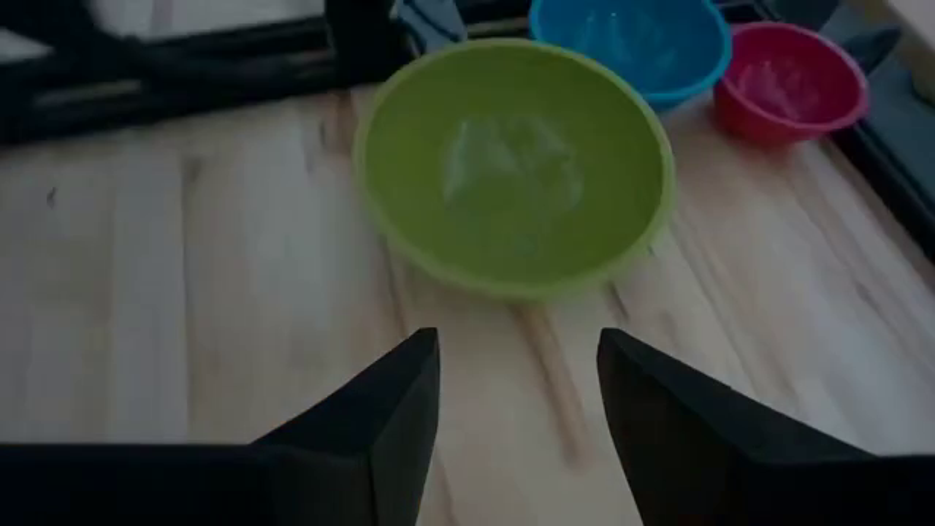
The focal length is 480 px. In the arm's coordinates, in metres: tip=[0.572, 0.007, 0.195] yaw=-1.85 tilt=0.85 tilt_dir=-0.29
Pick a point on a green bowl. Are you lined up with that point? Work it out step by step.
Green bowl: pixel (510, 161)
Where the gripper would land if lowered straight down: (486, 450)
Gap right in the image ≈ 0.019 m
Gap up in the image ≈ 0.192 m
Image right, in the arm's axes = (cos(yaw), sin(yaw)) = (cos(-1.85), sin(-1.85)) = (-0.276, -0.961)
Image up, in the arm's axes = (-sin(yaw), cos(yaw)) = (0.961, -0.276)
Move = gap right × image right + gap up × image up = 0.019 × (-0.276, -0.961) + 0.192 × (0.961, -0.276) = (0.179, -0.071) m
Target = tip + move = (0.572, 0.007) + (0.179, -0.071) = (0.751, -0.064) m
Length of the move = √(0.179² + (-0.071)²) = 0.193 m
Lined up (within 0.02 m)? 0.193 ≥ 0.02, so no
